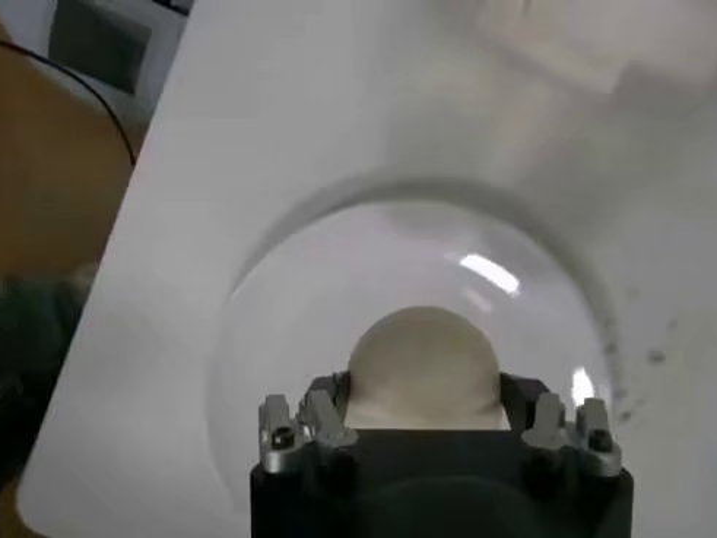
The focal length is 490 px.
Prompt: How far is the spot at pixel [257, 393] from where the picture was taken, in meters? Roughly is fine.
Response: Estimated at 0.39 m.

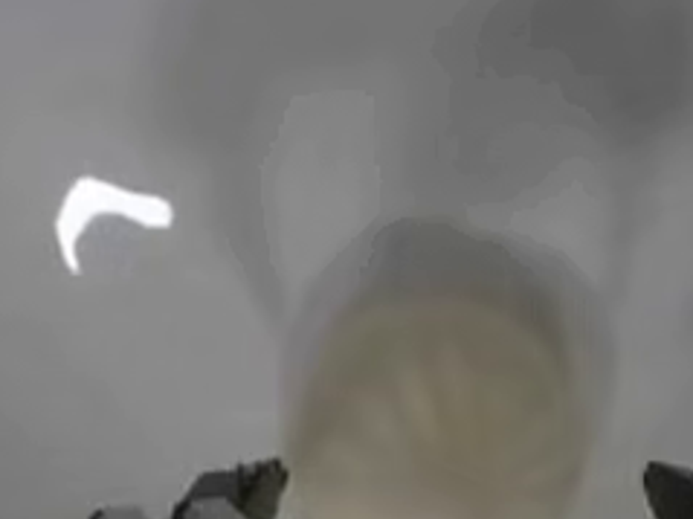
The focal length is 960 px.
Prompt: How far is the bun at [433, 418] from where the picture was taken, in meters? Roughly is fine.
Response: Estimated at 0.26 m.

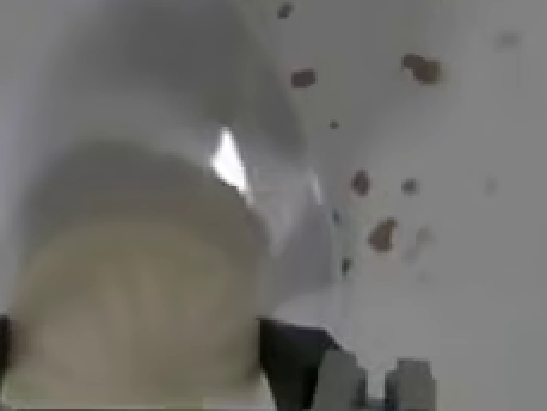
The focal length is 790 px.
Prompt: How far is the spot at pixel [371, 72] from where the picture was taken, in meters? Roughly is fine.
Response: Estimated at 0.26 m.

